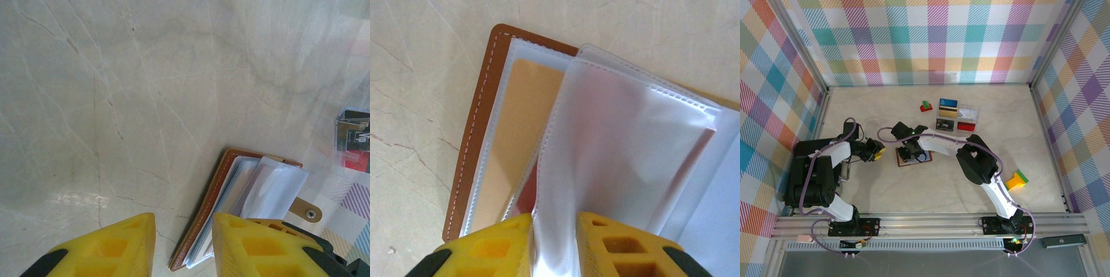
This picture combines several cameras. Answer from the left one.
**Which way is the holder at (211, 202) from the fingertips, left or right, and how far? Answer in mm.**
Right: 20 millimeters.

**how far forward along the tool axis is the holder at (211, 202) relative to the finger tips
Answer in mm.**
53 millimeters.

